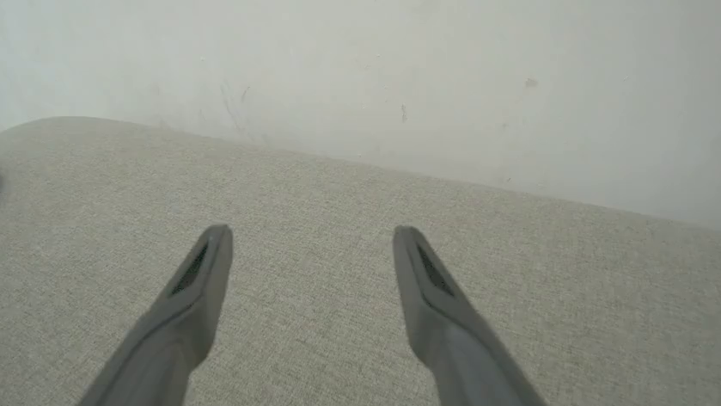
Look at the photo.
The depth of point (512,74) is 42.4 cm.
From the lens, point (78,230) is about 30.0 cm away.
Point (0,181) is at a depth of 37.5 cm.
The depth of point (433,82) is 46.0 cm.
